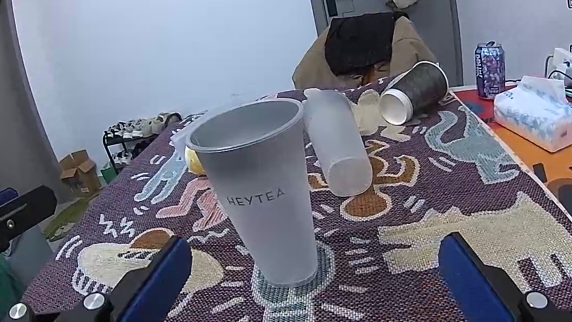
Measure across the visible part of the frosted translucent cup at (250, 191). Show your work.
True size ≈ 13.8 cm
Edges: (242, 105), (258, 267)
Apparent size = sqrt((258 - 242)^2 + (267 - 105)^2) = 163 px
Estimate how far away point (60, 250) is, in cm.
32.5
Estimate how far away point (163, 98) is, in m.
2.023
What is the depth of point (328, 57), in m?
1.194
